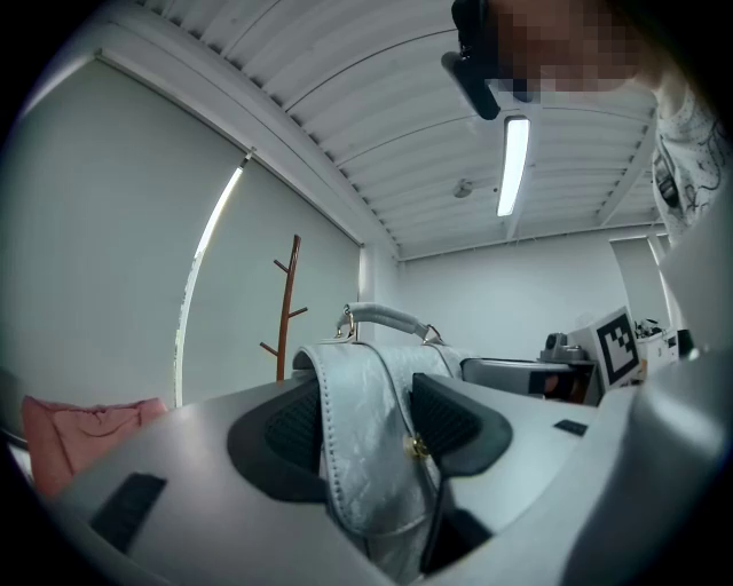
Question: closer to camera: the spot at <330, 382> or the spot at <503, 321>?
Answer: the spot at <330, 382>

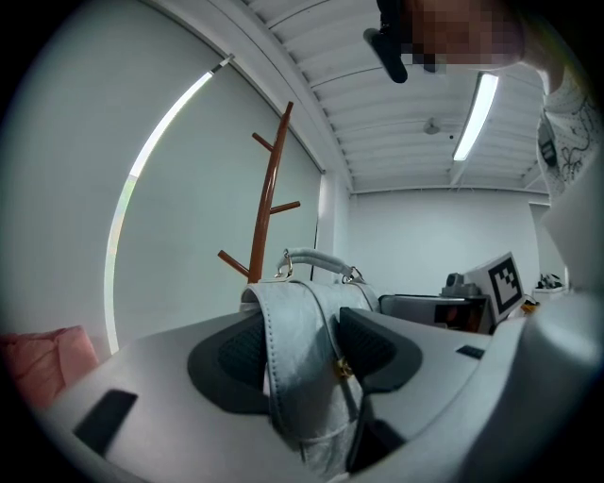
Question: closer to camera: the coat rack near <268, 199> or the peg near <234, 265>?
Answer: the peg

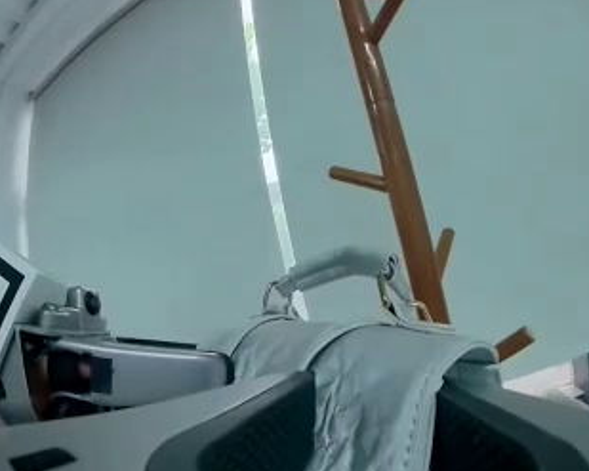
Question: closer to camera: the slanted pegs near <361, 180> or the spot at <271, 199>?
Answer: the slanted pegs near <361, 180>

